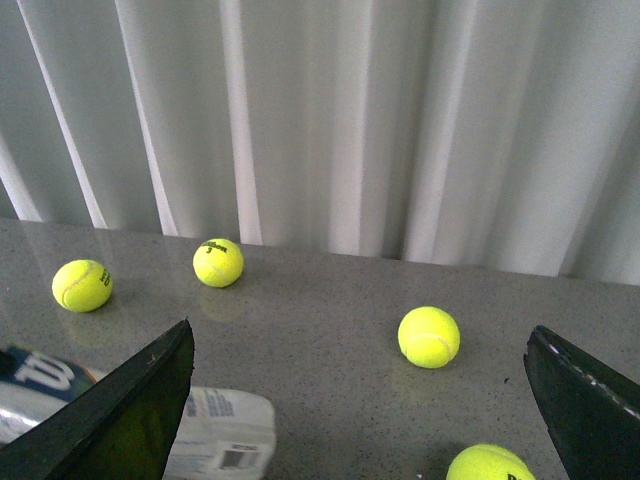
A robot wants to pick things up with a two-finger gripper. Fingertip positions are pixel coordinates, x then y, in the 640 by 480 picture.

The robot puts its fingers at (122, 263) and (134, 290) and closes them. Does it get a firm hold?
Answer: No

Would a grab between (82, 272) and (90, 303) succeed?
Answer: Yes

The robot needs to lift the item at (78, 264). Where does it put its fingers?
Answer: [[44, 298], [119, 275]]

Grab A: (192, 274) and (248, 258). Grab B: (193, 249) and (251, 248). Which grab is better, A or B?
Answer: A

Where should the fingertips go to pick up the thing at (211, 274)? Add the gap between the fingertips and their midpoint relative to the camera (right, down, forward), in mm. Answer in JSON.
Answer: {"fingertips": [[187, 266], [249, 264]], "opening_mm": 87, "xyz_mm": [-143, 29, 561]}

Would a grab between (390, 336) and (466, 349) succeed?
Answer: Yes

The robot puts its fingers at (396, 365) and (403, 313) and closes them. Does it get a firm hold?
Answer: No

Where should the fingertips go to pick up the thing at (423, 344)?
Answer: [[393, 336], [464, 346]]

